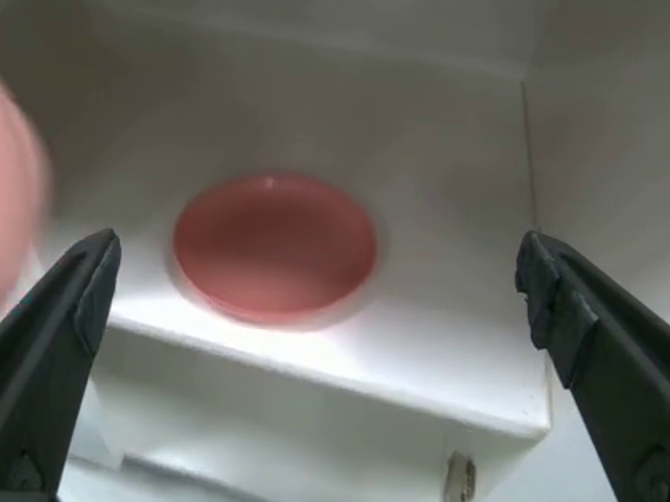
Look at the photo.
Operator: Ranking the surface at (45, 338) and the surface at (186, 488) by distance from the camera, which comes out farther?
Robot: Between the surface at (45, 338) and the surface at (186, 488), the one lying at greater depth is the surface at (186, 488).
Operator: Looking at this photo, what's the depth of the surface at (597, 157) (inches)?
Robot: Relative to the camera, the surface at (597, 157) sits at a depth of 15.3 inches.
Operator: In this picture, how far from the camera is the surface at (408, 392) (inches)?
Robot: The surface at (408, 392) sits 13.9 inches from the camera.
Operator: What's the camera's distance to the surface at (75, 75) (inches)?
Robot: The distance from the camera to the surface at (75, 75) is 21.8 inches.
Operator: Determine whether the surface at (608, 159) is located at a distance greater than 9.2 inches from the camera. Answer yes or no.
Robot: yes
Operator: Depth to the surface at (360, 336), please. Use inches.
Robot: The surface at (360, 336) sits 14.8 inches from the camera.
